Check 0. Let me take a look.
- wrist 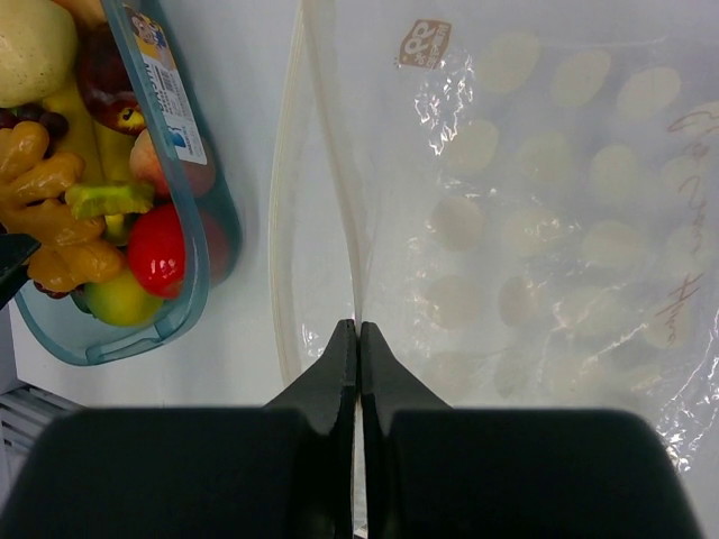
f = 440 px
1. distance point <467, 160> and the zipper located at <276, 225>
16.7 centimetres
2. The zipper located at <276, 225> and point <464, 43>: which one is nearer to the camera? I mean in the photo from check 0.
Point <464, 43>
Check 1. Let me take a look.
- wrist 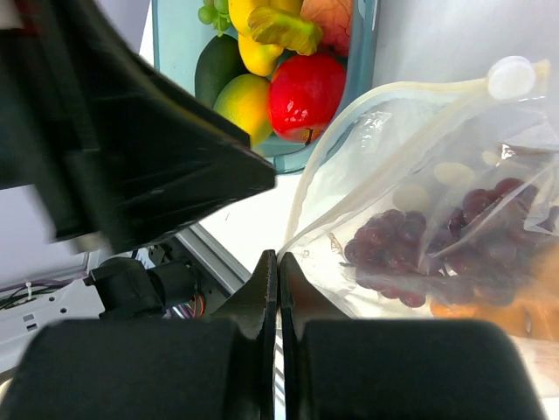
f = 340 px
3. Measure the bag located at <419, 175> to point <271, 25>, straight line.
17.5 centimetres
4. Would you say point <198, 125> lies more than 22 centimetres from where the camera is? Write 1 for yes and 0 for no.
0
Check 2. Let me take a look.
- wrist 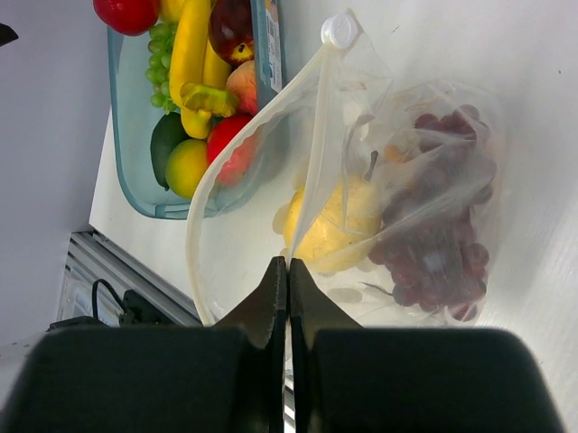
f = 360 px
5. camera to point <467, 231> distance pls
30.0 centimetres
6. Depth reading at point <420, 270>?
29.4 centimetres
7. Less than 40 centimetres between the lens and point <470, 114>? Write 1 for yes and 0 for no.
1
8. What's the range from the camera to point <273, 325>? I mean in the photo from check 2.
8.0 centimetres
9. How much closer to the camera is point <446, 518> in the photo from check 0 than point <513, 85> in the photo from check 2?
26.6 centimetres
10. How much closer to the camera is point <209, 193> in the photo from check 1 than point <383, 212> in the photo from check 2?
13.6 centimetres
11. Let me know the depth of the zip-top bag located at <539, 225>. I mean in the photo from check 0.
28.9 centimetres
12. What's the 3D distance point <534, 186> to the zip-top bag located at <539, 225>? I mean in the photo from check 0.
2.5 centimetres
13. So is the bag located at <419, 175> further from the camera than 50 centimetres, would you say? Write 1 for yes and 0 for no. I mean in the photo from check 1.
0
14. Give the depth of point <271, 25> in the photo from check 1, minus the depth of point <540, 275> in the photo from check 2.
-4.4 centimetres
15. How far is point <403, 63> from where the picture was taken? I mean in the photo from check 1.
29.9 centimetres
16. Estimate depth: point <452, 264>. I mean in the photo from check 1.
29.4 centimetres
